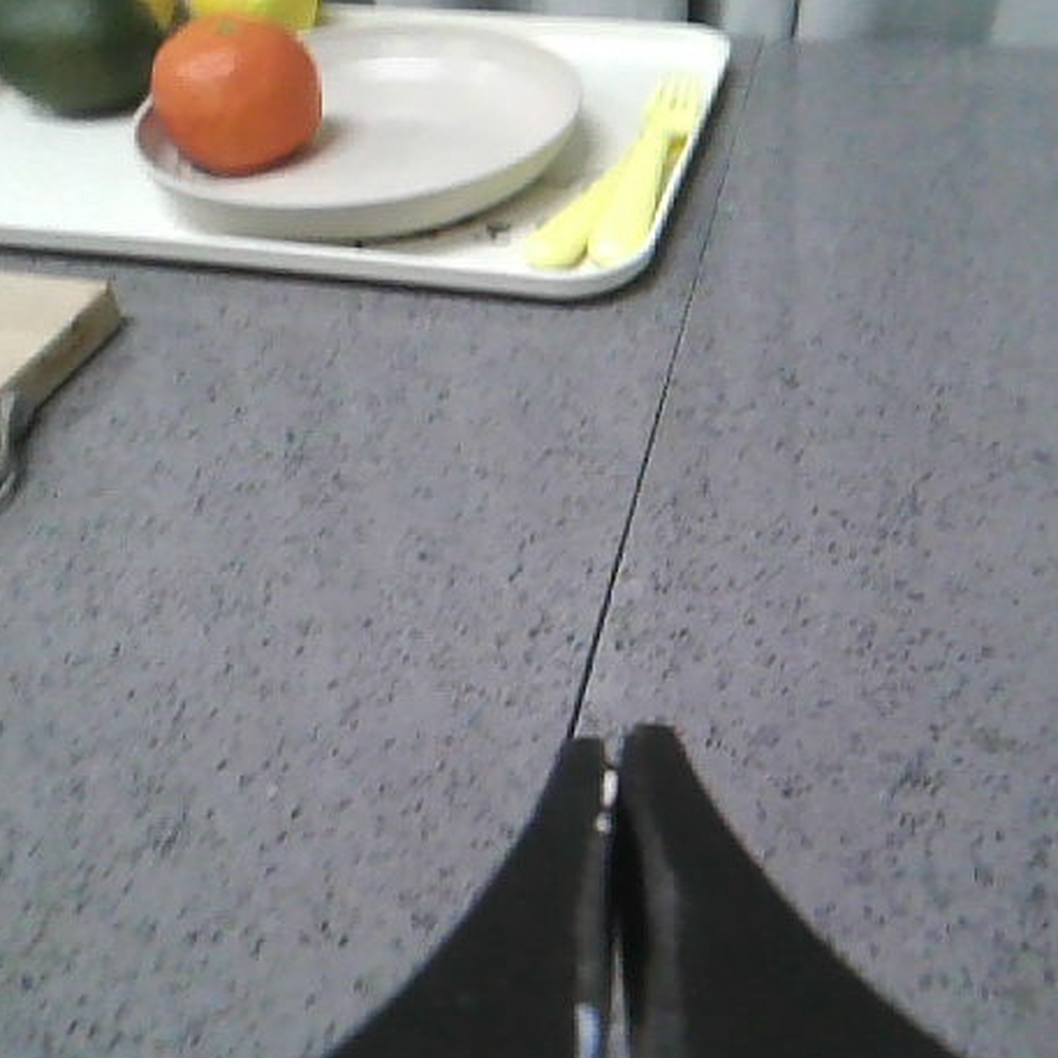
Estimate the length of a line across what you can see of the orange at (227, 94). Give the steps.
True size ≈ 7.1 cm
Edge pixels: (164, 127), (309, 54)
Apparent size = √((309 - 164)² + (127 - 54)²) = 162 px
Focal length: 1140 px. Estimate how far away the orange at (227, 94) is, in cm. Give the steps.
Depth = focal length × true size / apparent size = 1140 × 7.1 / 162 = 50.0 cm
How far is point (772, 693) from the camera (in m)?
0.291
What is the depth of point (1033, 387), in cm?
39.0
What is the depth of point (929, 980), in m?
0.233
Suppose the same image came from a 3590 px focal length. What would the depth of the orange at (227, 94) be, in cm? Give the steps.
Depth = focal length × true size / apparent size = 3590 × 7.1 / 162 = 157.3 cm
